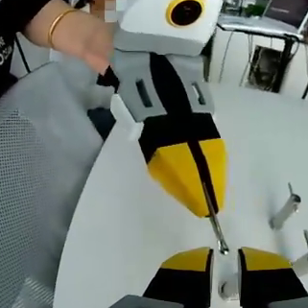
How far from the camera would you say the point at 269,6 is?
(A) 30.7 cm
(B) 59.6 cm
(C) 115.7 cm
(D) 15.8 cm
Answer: (B) 59.6 cm
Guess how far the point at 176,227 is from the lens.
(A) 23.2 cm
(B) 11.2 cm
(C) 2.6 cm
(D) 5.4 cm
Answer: (A) 23.2 cm
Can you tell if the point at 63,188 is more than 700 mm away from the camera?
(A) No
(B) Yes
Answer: (A) No
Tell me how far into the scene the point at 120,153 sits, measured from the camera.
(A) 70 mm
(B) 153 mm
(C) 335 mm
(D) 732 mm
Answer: (C) 335 mm
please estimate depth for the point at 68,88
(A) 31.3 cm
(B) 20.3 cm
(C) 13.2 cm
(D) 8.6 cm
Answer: (A) 31.3 cm
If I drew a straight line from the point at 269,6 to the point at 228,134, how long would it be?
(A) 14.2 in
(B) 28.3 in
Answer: (B) 28.3 in
